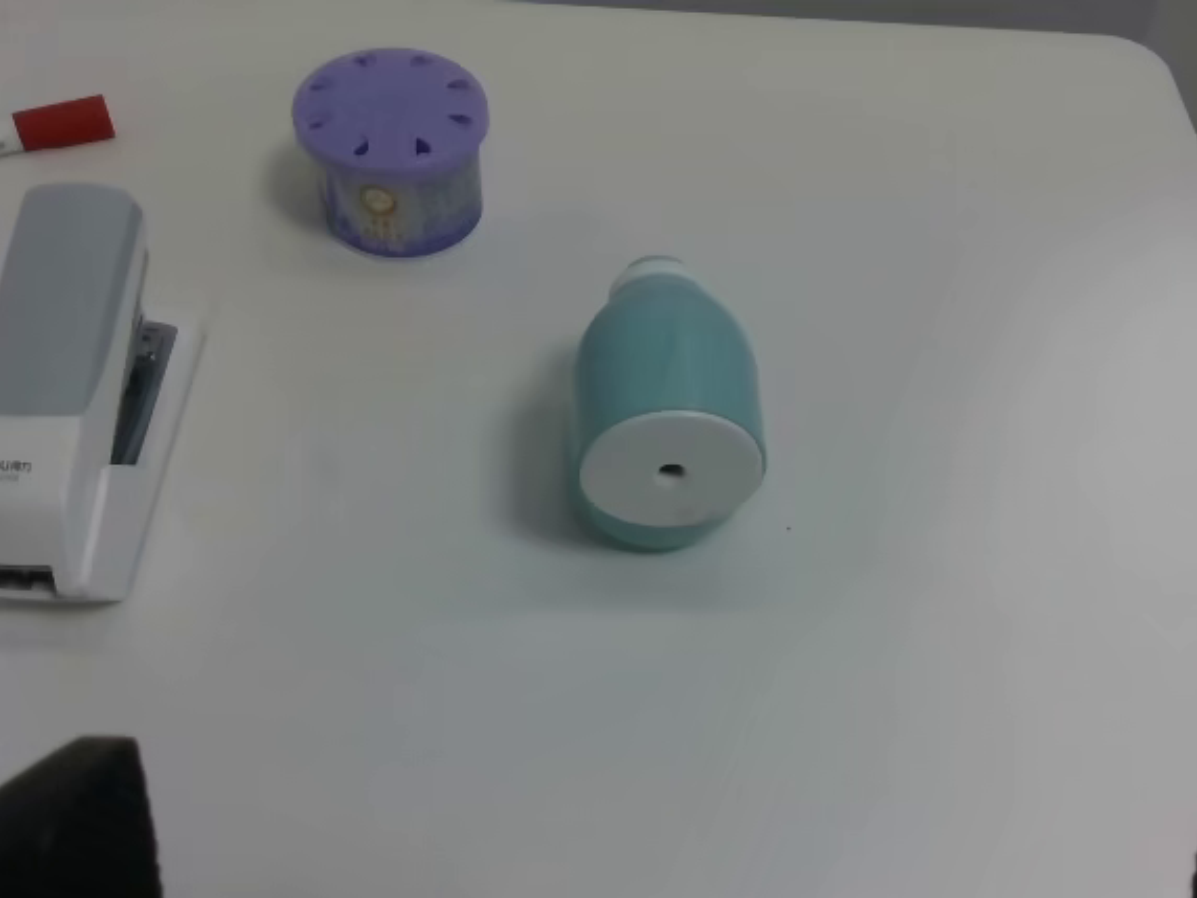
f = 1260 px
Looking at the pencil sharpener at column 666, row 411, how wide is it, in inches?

About 2.3 in, judging by the image.

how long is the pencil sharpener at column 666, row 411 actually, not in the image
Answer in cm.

Approximately 10.2 cm.

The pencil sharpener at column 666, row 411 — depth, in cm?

Approximately 37.1 cm.

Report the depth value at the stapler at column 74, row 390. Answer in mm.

The camera is 390 mm from the stapler at column 74, row 390.

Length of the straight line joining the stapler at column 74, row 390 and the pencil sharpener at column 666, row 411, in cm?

Roughly 18.2 cm in a straight line.

